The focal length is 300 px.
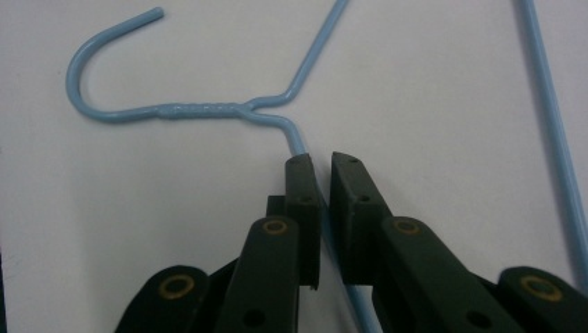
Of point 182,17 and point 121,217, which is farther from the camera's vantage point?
point 182,17

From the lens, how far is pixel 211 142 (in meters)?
0.123

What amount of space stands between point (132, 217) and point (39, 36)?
0.346ft

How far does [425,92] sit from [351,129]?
0.034 meters

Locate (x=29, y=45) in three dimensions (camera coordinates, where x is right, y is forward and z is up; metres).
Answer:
(-0.126, 0.143, 0.058)

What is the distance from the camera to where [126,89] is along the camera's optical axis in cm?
13.3

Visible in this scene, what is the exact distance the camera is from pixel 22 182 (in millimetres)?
123

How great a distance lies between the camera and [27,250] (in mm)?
115

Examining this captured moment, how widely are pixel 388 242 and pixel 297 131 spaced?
2.65 inches

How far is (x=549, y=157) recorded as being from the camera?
111 millimetres

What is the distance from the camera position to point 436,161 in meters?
0.114

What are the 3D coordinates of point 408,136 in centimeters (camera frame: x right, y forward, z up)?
(4.5, 11.7, 1.1)

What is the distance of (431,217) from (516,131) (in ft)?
0.159

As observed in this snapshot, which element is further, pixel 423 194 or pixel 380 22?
pixel 380 22

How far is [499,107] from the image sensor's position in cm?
11.8

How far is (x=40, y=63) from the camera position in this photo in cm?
14.0

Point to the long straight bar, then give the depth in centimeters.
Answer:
(554, 139), 11.3 centimeters
